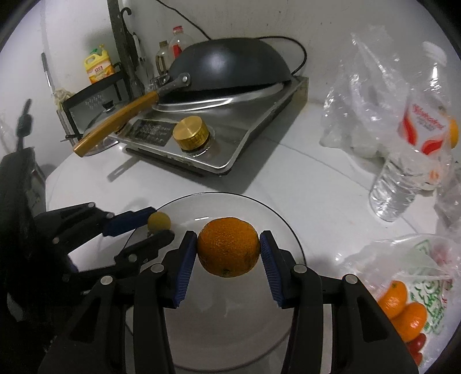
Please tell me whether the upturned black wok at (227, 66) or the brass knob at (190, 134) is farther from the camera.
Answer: upturned black wok
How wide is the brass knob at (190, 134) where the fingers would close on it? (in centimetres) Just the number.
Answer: 3.7
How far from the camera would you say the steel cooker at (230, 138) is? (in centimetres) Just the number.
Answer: 19.3
